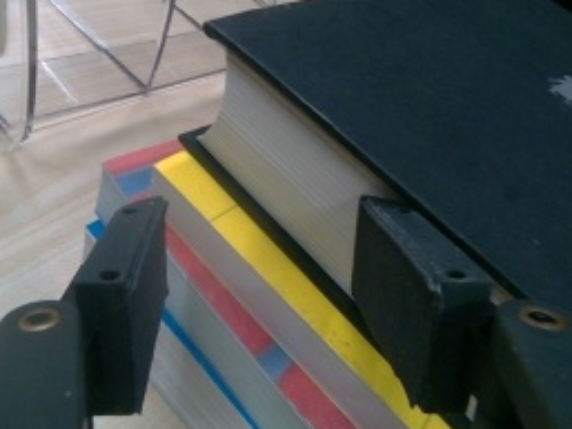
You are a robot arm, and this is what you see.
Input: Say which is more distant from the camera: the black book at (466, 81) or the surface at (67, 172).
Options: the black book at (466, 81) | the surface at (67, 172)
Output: the surface at (67, 172)
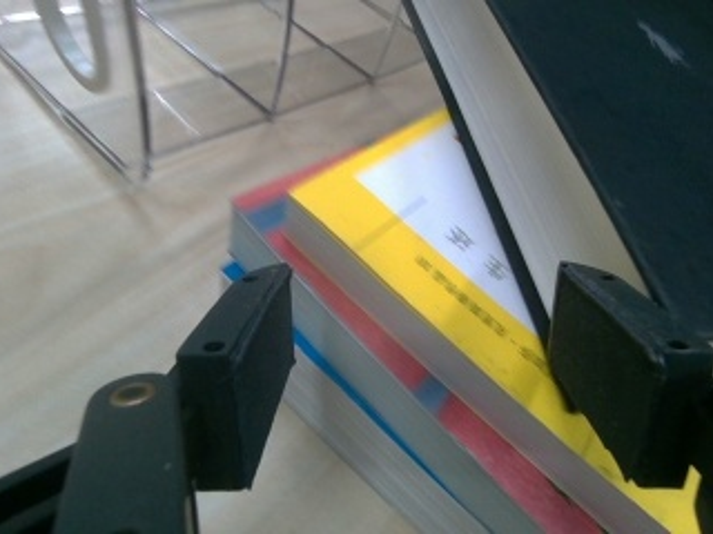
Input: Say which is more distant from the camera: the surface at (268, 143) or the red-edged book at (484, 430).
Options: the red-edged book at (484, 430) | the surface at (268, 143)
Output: the surface at (268, 143)
